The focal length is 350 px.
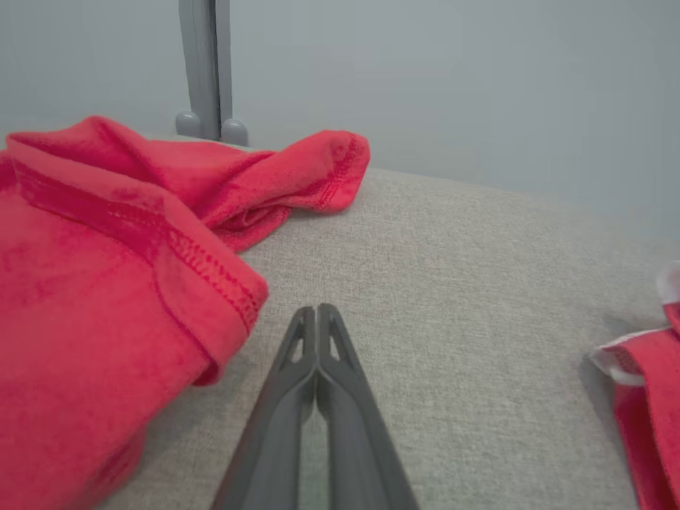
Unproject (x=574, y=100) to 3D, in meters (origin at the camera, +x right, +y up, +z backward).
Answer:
(0.318, 0.210, -0.516)

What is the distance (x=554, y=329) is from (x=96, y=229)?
19.6 centimetres

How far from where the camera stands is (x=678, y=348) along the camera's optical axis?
13.1cm

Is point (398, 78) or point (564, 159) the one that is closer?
point (398, 78)

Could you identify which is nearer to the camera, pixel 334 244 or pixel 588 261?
pixel 334 244

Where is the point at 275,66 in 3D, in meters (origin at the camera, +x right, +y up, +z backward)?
(-0.089, 0.256, -0.495)

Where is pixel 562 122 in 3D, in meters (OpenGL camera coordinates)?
(0.315, 0.188, -0.537)

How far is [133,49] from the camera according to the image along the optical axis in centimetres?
47.6

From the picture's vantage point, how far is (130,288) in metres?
0.097

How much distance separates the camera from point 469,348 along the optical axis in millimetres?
147

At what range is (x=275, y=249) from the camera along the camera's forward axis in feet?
0.551

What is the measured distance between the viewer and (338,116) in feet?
1.766

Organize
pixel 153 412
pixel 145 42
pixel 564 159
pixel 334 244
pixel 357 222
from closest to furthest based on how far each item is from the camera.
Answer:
pixel 153 412 → pixel 334 244 → pixel 357 222 → pixel 145 42 → pixel 564 159

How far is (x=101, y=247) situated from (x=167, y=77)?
1.629ft

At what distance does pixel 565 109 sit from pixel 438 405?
55.0 cm

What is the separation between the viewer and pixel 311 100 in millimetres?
524

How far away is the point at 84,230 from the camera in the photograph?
0.379 ft

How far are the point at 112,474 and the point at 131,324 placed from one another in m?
0.038

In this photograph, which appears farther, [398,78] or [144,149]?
[398,78]

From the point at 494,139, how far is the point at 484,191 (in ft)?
1.065

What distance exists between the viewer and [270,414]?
2.51 inches

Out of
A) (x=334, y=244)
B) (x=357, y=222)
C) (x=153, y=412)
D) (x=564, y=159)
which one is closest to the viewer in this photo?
(x=153, y=412)

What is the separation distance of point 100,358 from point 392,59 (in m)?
0.510
